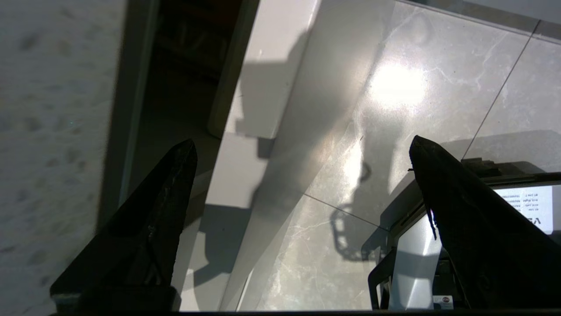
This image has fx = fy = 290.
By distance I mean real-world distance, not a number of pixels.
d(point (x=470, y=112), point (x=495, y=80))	10.0 centimeters
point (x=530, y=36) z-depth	70.9 centimeters
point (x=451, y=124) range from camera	83.1 centimeters
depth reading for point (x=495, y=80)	76.4 centimeters
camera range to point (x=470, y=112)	80.9 centimeters
